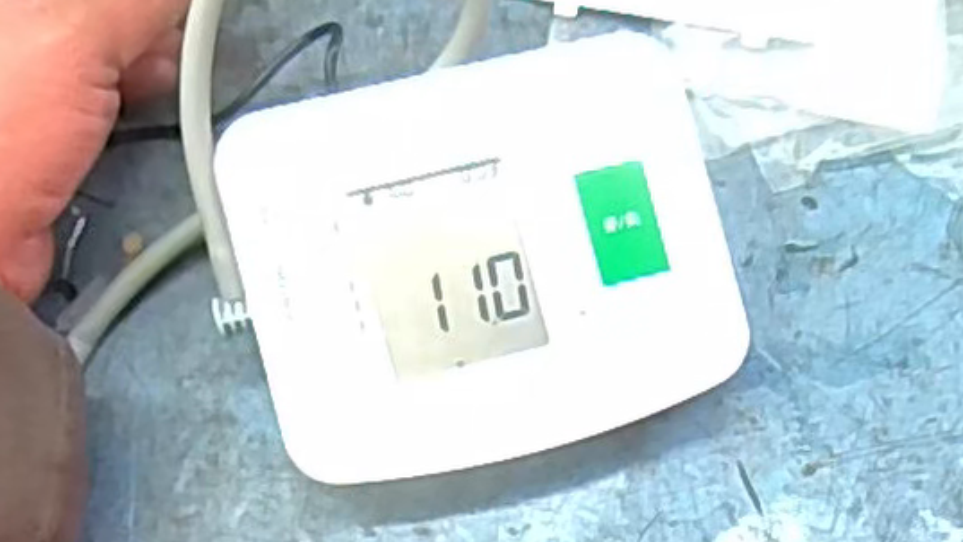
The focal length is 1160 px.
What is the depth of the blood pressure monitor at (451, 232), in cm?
33.4
